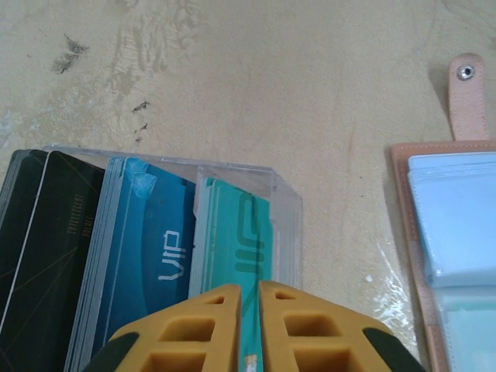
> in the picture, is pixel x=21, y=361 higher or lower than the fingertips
lower
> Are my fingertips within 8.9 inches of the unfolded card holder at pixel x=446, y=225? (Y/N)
Y
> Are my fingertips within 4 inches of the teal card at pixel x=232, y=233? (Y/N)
Y
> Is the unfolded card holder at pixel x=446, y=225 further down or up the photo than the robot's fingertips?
up
